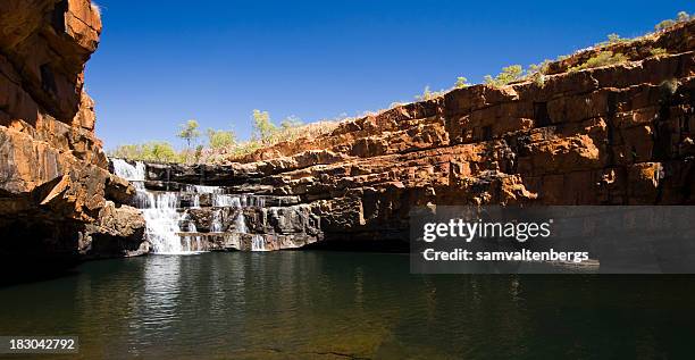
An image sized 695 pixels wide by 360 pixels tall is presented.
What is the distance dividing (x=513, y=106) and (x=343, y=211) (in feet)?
66.0

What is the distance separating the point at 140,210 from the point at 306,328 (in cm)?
3316

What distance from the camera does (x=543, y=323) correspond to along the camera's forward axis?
18125 mm

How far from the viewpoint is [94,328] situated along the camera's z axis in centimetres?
1697

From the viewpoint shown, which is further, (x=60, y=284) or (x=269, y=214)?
(x=269, y=214)

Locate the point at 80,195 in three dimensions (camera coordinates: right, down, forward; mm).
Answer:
(-15659, 931, 27938)

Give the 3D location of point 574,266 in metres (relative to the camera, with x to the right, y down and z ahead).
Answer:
(16.98, 6.47, 35.75)

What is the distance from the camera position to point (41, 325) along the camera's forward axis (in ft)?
56.3

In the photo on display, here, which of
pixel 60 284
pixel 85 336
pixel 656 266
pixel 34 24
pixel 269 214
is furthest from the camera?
pixel 269 214

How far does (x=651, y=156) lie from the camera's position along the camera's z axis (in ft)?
117

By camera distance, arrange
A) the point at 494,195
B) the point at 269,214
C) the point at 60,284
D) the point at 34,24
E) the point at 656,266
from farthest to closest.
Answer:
1. the point at 269,214
2. the point at 494,195
3. the point at 656,266
4. the point at 60,284
5. the point at 34,24

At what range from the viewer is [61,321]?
699 inches

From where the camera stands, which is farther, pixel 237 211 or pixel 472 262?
pixel 237 211

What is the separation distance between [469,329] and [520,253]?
1091 inches

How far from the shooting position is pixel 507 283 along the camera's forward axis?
27766 millimetres

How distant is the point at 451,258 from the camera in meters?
44.3

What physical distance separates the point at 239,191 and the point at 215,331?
39396 millimetres

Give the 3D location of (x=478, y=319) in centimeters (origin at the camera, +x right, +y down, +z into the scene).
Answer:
(514, 547, 1869)

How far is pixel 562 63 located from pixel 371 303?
3452 cm

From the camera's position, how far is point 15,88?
2306cm

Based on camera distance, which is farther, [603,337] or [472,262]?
[472,262]

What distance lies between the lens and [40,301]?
70.0 feet

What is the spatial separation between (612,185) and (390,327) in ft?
92.5
